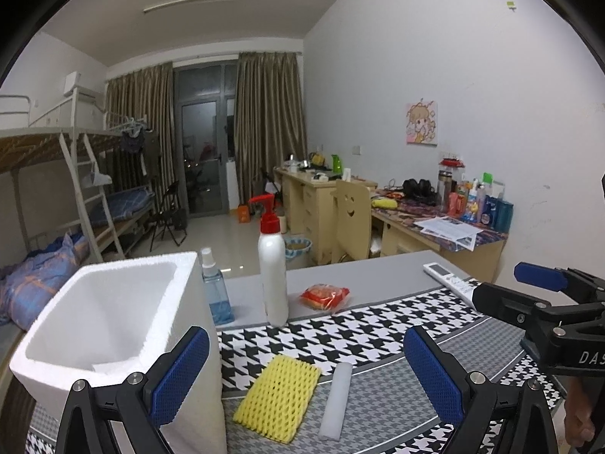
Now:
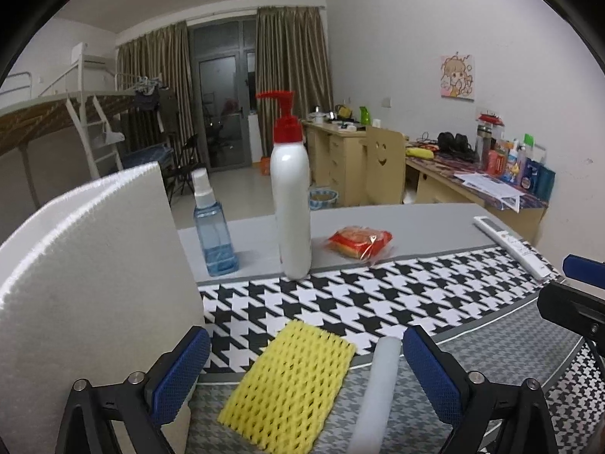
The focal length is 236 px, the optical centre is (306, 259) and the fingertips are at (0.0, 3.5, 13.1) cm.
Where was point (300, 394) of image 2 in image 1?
[285, 400]
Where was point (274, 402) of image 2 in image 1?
[270, 405]
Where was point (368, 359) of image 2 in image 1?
[329, 378]
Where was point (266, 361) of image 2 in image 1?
[262, 381]
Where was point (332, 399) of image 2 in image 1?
[307, 402]
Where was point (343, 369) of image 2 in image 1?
[313, 384]
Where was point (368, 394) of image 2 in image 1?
[330, 399]
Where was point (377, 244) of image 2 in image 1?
[337, 299]
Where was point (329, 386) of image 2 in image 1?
[304, 394]
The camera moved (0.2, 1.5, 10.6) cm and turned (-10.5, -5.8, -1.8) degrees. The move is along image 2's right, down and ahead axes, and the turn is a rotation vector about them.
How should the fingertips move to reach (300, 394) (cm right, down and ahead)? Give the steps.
Same point in image 1: (285, 400)
Lens distortion: too large to triangulate
Estimated depth ≈ 15.1 cm
Right of the camera ≈ -0.4 cm
Down from the camera ≈ 9.8 cm
From the fingertips = (right, down, depth) - fingertips = (-0.4, 9.8, 15.1) - (0.0, 3.5, 13.1) = (-0.4, 6.3, 2.0) cm
Between the fingers? no
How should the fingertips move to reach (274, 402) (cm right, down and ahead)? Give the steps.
Same point in image 1: (270, 405)
Lens distortion: too large to triangulate
Estimated depth ≈ 14.5 cm
Right of the camera ≈ -2.2 cm
Down from the camera ≈ 10.2 cm
From the fingertips = (right, down, depth) - fingertips = (-2.2, 10.2, 14.5) - (0.0, 3.5, 13.1) = (-2.2, 6.7, 1.4) cm
Between the fingers? no
